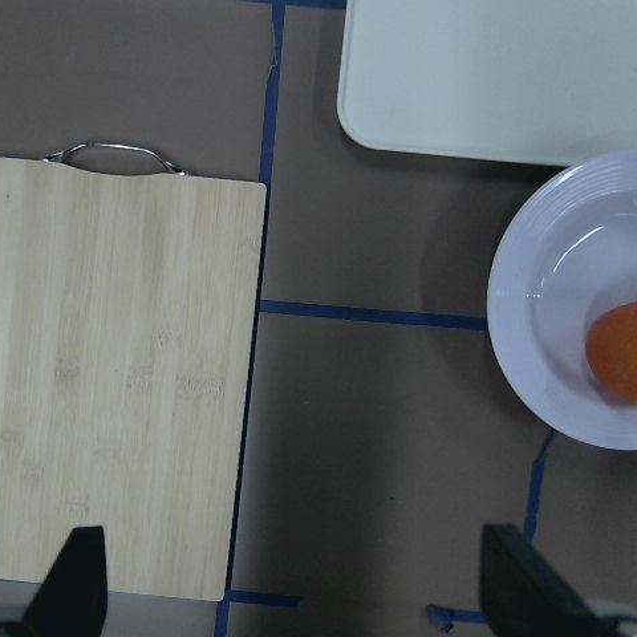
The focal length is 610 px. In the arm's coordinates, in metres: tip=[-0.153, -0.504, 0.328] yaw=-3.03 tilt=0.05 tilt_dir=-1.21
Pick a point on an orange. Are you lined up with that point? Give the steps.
Orange: pixel (624, 339)
Spot straight below the gripper: (261, 371)
Offset right in the picture ≈ 0.258 m
Offset up in the picture ≈ 0.027 m
Picture right, in the arm's axes = (cos(yaw), sin(yaw)) = (cos(-3.03), sin(-3.03)) = (-0.994, -0.111)
Picture up, in the arm's axes = (-sin(yaw), cos(yaw)) = (0.111, -0.994)
Move = offset right × picture right + offset up × picture up = 0.258 × (-0.994, -0.111) + 0.027 × (0.111, -0.994) = (-0.253, -0.055) m
Target = tip + move = (-0.153, -0.504) + (-0.253, -0.055) = (-0.406, -0.559) m
Length of the move = √((-0.253)² + (-0.055)²) = 0.259 m
Lined up (within 0.02 m)? 0.259 ≥ 0.02, so no
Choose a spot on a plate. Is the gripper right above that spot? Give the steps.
Plate: pixel (579, 248)
Spot straight below the gripper: (261, 371)
Offset right in the picture ≈ 0.248 m
Offset up in the picture ≈ 0.094 m
Picture right, in the arm's axes = (cos(yaw), sin(yaw)) = (cos(-3.03), sin(-3.03)) = (-0.994, -0.111)
Picture up, in the arm's axes = (-sin(yaw), cos(yaw)) = (0.111, -0.994)
Move = offset right × picture right + offset up × picture up = 0.248 × (-0.994, -0.111) + 0.094 × (0.111, -0.994) = (-0.236, -0.121) m
Target = tip + move = (-0.153, -0.504) + (-0.236, -0.121) = (-0.389, -0.625) m
Length of the move = √((-0.236)² + (-0.121)²) = 0.265 m
Lined up (within 0.02 m)? 0.265 ≥ 0.02, so no
